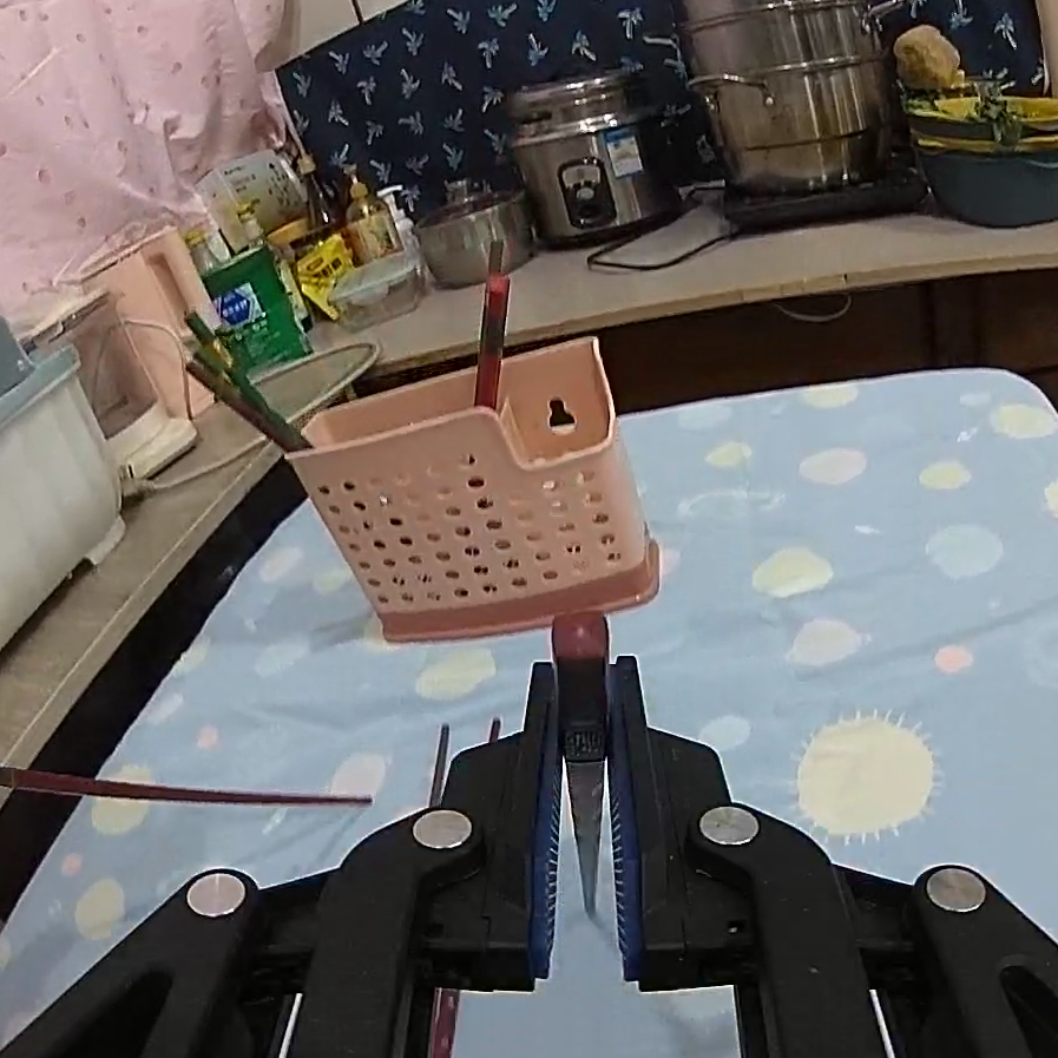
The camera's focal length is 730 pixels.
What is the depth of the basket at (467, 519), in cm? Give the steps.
True span: about 16.1 cm
Opposite edges: (435, 377), (511, 631)
Span in the image = sqrt((511 - 435)^2 + (631 - 377)^2) = 265 px
Distance = focal length * true span / span in the image = 730 * 16.1 / 265 = 44.4 cm
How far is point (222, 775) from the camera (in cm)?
39.8
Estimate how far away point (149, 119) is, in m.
0.96
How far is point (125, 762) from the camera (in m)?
0.43
